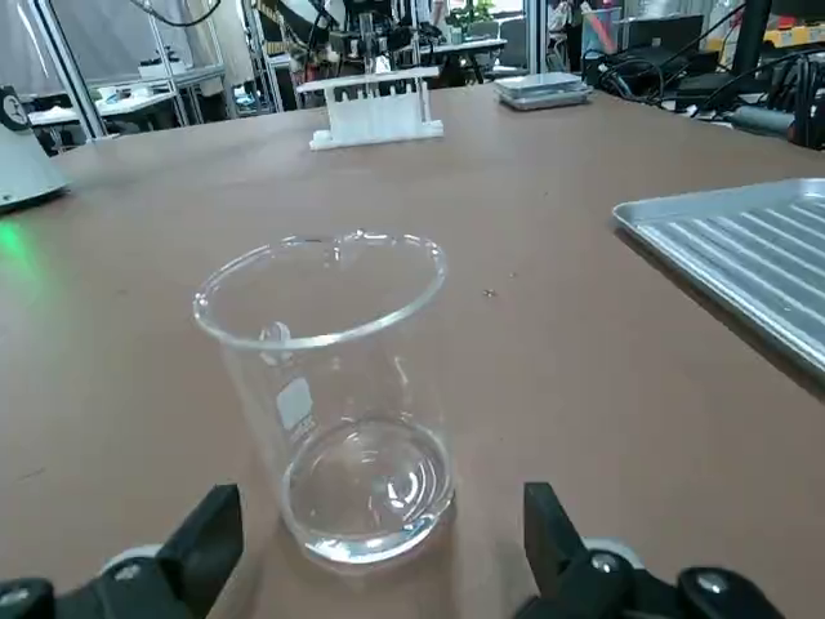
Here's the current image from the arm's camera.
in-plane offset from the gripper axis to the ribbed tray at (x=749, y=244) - 24.4cm right; 7.9cm up
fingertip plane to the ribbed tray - 20.5cm
